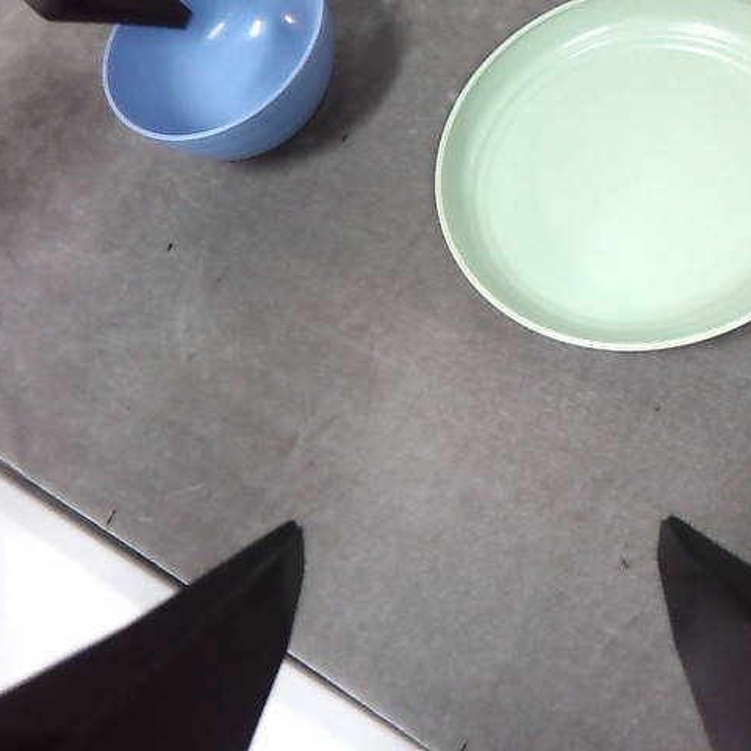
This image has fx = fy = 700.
### For a narrow frame that holds only half the photo, right or left, which half should go in so the green plate at x=650, y=163 is included?
Right.

### To push the blue bowl at x=222, y=86 off the nearer of the photo's left and right edges, which side of it do I poke, right or left?
Right.

